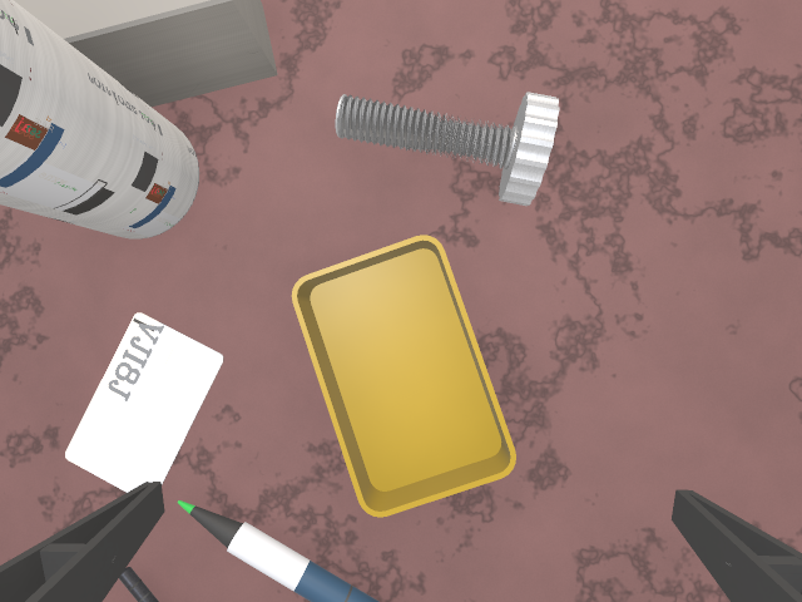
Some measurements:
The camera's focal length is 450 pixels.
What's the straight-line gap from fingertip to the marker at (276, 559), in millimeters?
168
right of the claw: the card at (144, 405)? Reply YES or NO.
NO
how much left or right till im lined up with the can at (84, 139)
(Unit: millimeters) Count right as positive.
-116
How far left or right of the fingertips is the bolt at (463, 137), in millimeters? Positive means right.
+22
